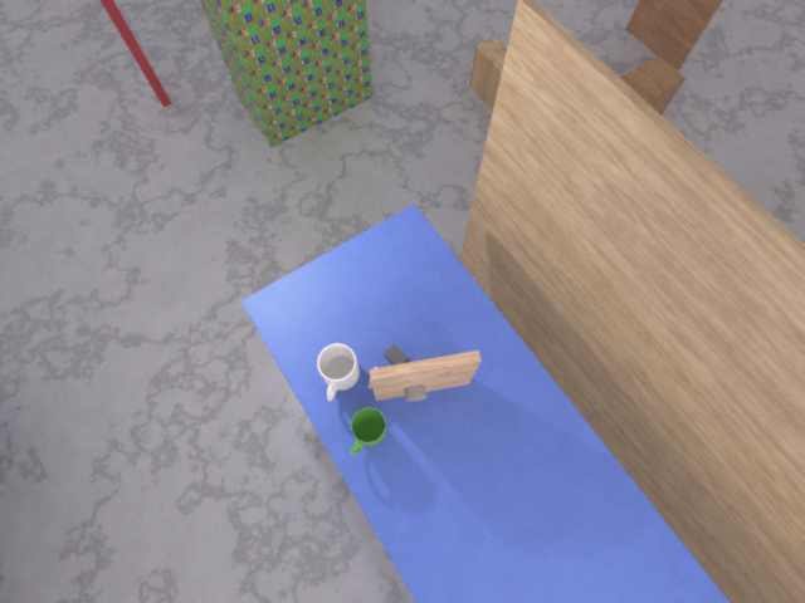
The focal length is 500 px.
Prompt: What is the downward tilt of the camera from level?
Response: Around 67°.

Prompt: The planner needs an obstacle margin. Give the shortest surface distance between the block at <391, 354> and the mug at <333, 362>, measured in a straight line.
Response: Around 6.6 centimeters.

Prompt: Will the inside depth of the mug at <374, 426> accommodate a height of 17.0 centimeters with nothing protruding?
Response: No.

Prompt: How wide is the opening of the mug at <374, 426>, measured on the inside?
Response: Around 7.0 centimeters.

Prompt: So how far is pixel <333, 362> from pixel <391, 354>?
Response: Around 13.9 centimeters.

